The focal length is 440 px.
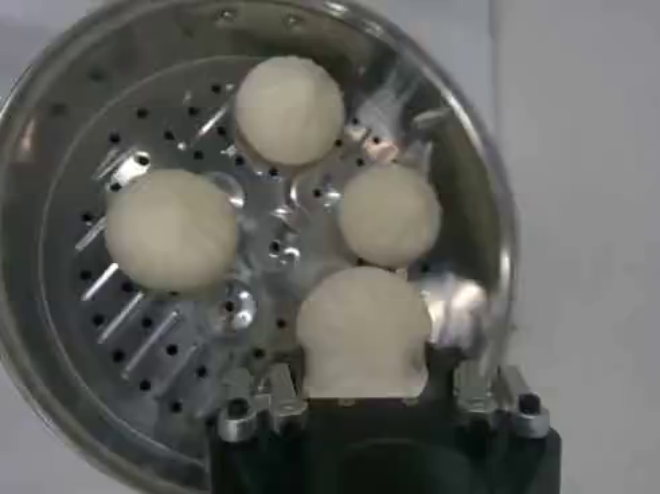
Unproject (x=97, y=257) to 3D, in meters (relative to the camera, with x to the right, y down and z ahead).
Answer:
(-0.142, 0.006, 0.272)

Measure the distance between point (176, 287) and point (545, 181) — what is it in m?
0.434

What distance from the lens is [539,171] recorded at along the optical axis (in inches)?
20.26

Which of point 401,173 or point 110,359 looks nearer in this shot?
point 110,359

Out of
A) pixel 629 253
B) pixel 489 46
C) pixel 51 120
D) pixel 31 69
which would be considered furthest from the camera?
pixel 489 46

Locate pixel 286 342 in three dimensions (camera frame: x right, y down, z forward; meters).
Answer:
(-0.028, 0.064, 0.293)

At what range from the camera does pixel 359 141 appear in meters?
0.340

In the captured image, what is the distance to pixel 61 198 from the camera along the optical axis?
269 mm

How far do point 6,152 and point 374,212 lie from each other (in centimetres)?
20.1

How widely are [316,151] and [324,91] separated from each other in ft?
0.126

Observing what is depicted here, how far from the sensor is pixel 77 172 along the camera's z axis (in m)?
0.276

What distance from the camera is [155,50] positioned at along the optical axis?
0.271m

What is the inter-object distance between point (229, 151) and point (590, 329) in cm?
38.2

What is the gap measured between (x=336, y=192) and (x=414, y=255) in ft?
0.246

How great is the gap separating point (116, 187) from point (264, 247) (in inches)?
3.97

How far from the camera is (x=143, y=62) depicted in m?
0.276

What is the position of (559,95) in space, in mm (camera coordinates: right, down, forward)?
(267, -175, 496)

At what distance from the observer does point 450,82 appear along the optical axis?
285mm

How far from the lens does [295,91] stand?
0.911ft

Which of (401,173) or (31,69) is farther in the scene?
(401,173)

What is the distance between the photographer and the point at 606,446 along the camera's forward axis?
0.391 m

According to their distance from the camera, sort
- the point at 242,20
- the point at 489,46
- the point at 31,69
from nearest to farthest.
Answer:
the point at 31,69, the point at 242,20, the point at 489,46

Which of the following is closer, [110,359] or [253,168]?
[110,359]
